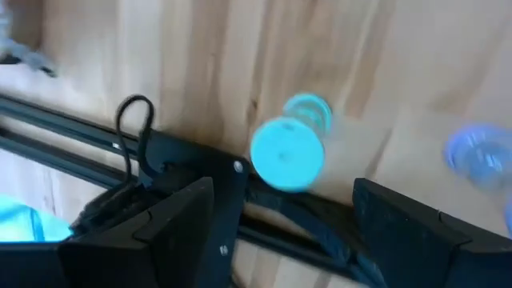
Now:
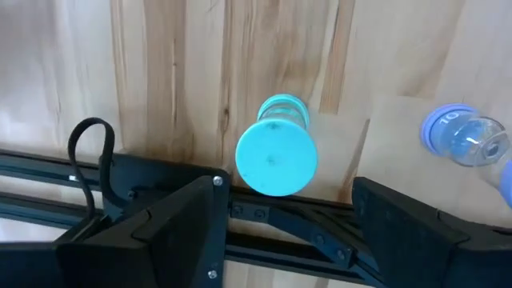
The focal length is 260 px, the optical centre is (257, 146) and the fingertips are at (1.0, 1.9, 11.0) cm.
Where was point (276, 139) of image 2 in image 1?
[288, 139]
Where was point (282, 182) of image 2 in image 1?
[289, 178]
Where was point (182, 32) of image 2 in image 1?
[223, 27]
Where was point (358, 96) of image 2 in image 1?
[384, 105]
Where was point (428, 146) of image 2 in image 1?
[450, 163]
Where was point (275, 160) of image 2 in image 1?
[286, 157]
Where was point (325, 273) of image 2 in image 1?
[326, 268]
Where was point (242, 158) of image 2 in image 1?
[256, 152]
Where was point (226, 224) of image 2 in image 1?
[242, 207]
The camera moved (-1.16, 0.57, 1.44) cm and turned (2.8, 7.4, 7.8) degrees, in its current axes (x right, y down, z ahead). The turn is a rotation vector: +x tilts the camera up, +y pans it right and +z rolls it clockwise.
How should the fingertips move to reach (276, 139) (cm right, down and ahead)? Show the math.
Same point in image 1: (288, 139)
Lens distortion: small
Corrected for the turn = (288, 139) rotated by (-2.8, -7.4, -7.8) degrees = (254, 150)
Parallax in x = 254 - 276 = -22 px
Pixels from centre = 254 - 257 = -3 px
Depth = (focal length · move right - pixels from centre · move ahead) / parallax = (260 · (-1.16) - (-3) · 1.44) / (-22) = (-301.6 - (-4.32)) / (-22) = -297.28 / (-22) = 13.5 cm
Right of the camera = (x - centre x) · depth / focal length = (276 - 257) · 13.5 / 260 = 1.0 cm
Down from the camera = (y - centre y) · depth / focal length = (139 - 146) · 13.5 / 260 = -0.4 cm
From the fingertips = (right, down, depth) - fingertips = (1.0, -0.4, 13.5) - (1.0, 1.9, 11.0) = (0.0, -2.3, 2.5) cm
Is that point where the fingertips would close? no
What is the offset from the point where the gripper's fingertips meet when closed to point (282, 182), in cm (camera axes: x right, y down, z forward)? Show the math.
Same point in image 1: (289, 178)
Lens distortion: small
Corrected for the turn = (289, 178) rotated by (-2.8, -7.4, -7.8) degrees = (260, 188)
Parallax in x = 260 - 282 = -22 px
Pixels from centre = 260 - 257 = 3 px
Depth = (focal length · move right - pixels from centre · move ahead) / parallax = (260 · (-1.16) - 3 · 1.44) / (-22) = (-301.6 - 4.32) / (-22) = -305.92 / (-22) = 13.9 cm
Right of the camera = (x - centre x) · depth / focal length = (282 - 257) · 13.9 / 260 = 1.3 cm
Down from the camera = (y - centre y) · depth / focal length = (182 - 146) · 13.9 / 260 = 1.9 cm
From the fingertips = (right, down, depth) - fingertips = (1.3, 1.9, 13.9) - (1.0, 1.9, 11.0) = (0.3, 0.0, 2.9) cm
Is that point where the fingertips would close? no
